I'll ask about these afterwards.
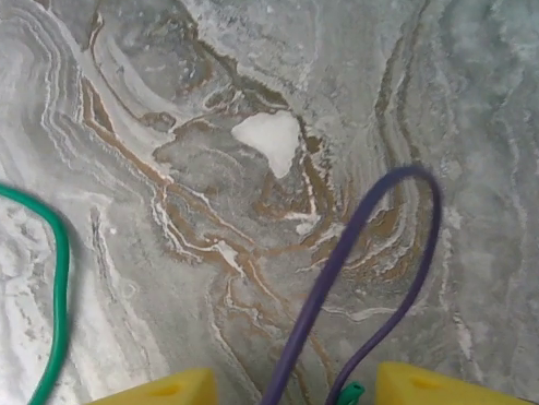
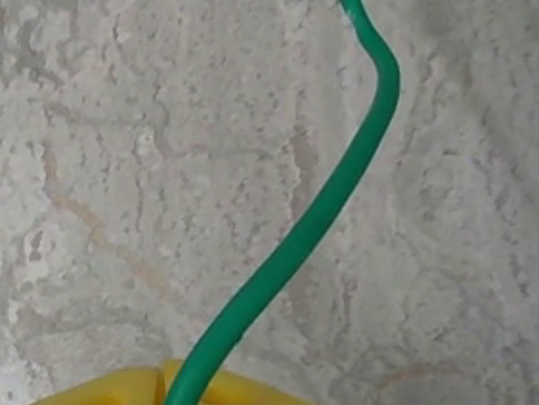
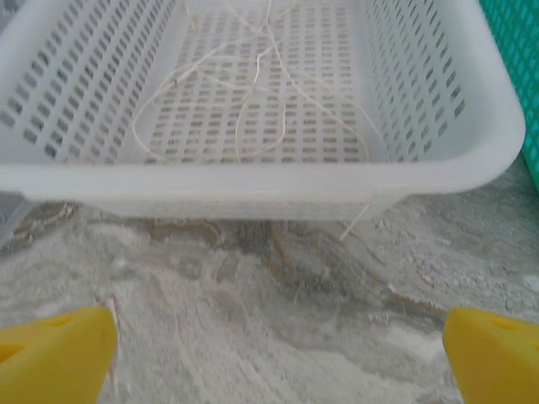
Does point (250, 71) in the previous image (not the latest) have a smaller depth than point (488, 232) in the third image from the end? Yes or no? no
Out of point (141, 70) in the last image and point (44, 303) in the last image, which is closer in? point (44, 303) in the last image
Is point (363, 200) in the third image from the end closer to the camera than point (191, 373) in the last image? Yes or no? yes
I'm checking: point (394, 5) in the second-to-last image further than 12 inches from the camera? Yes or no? no
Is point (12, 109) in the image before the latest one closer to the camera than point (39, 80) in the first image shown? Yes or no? no
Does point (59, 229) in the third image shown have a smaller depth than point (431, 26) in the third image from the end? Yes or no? no
